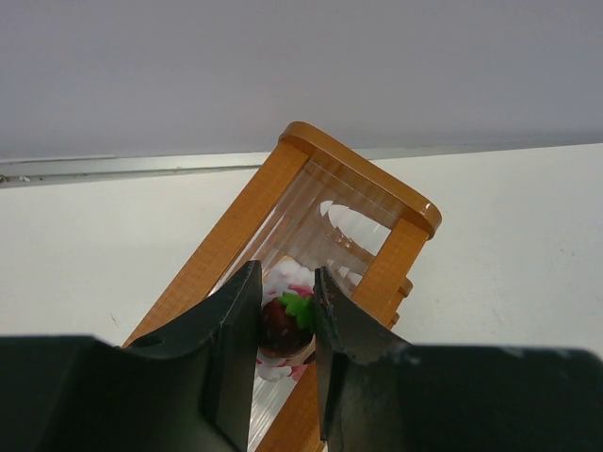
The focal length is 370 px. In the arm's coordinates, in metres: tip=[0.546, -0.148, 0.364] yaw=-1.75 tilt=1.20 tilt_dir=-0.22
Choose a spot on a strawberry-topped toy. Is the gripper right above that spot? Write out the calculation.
Strawberry-topped toy: at (283, 325)
Spot straight below the gripper: (287, 273)
Gap right in the picture ≈ -0.001 m
Gap up in the picture ≈ -0.021 m
Picture right, in the arm's axes = (cos(yaw), sin(yaw)) = (cos(-1.75), sin(-1.75)) = (-0.178, -0.984)
Picture up, in the arm's axes = (-sin(yaw), cos(yaw)) = (0.984, -0.178)
Move = gap right * picture right + gap up * picture up = -0.001 * (-0.178, -0.984) + (-0.021) * (0.984, -0.178) = (-0.020, 0.005) m
Target = tip + move = (0.546, -0.148) + (-0.020, 0.005) = (0.526, -0.143) m
Length of the move = sqrt((-0.020)^2 + 0.005^2) = 0.021 m
Lined up (within 0.02 m)? 0.021 >= 0.02, so no
